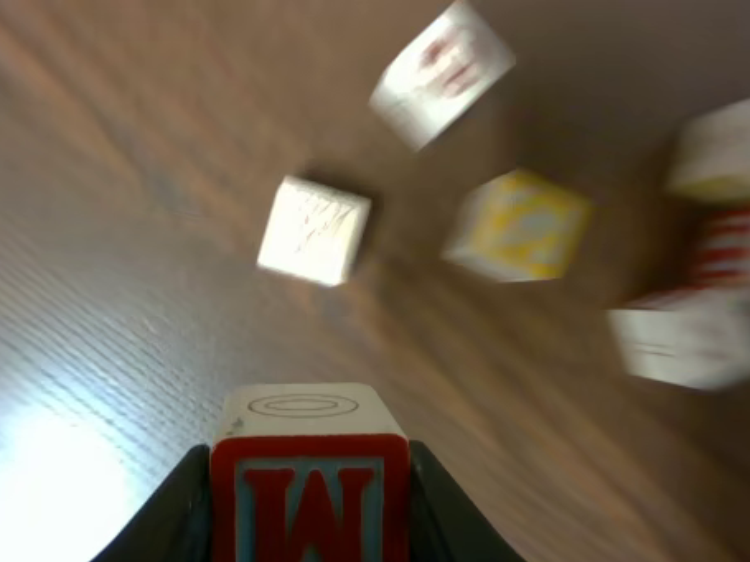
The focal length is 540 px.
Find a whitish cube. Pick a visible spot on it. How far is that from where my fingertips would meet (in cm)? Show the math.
Where the fingertips would meet: at (298, 490), depth ≈ 9.5 cm
Whitish cube: at (317, 229), depth ≈ 17.5 cm
Forward = object depth - fingertip depth = 17.5 - 9.5 = 8.0 cm
Right of the fingertips ≈ 0.6 cm
Down from the fingertips ≈ -5.6 cm
Distance = sqrt(forward^2 + right^2 + down^2) = sqrt(8.0^2 + 0.6^2 + (-5.6)^2) = 9.8 cm
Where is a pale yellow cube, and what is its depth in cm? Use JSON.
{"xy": [521, 223], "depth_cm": 17.8}
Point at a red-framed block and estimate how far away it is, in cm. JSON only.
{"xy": [312, 511], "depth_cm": 7.9}
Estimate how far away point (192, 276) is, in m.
0.203
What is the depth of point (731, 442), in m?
0.216
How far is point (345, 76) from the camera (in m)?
0.205
